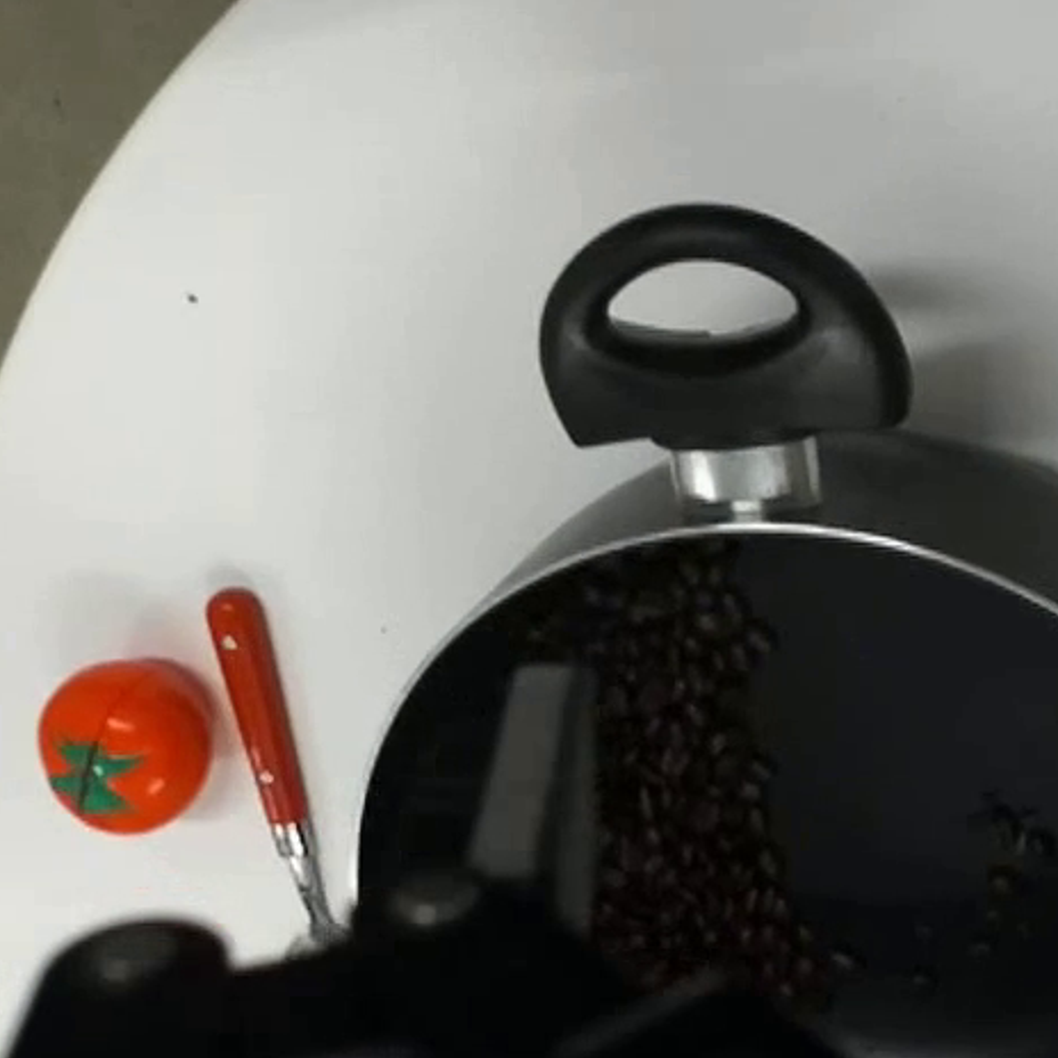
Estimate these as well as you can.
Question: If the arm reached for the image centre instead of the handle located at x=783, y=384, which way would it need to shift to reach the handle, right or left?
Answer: right

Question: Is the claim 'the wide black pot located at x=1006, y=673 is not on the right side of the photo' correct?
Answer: no

